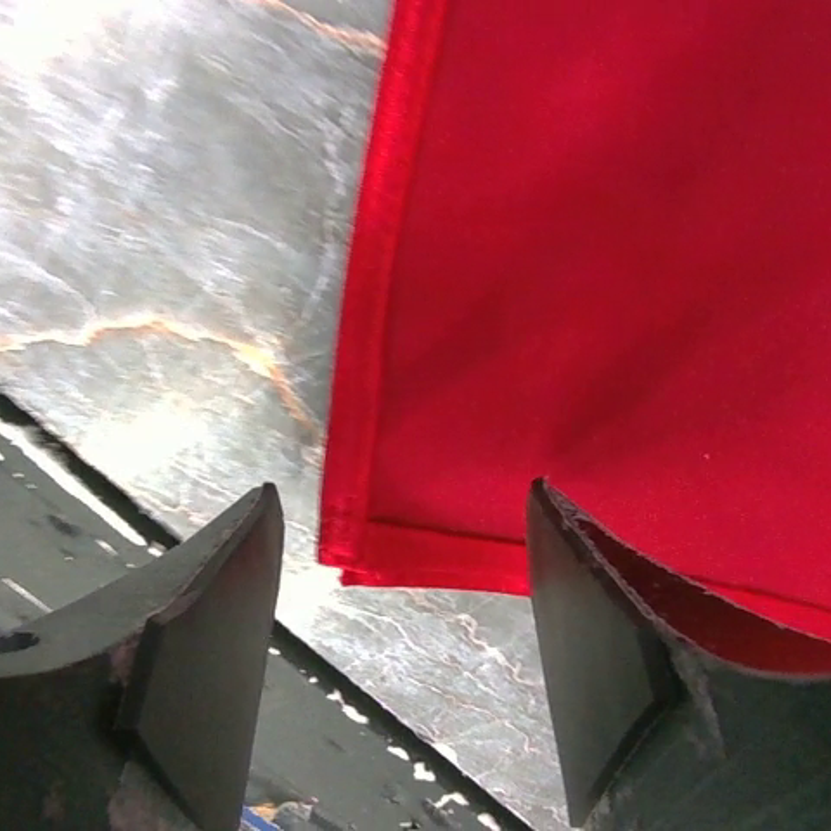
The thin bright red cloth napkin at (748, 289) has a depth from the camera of 0.133 metres.
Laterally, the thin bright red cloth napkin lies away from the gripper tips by 0.062 metres right.
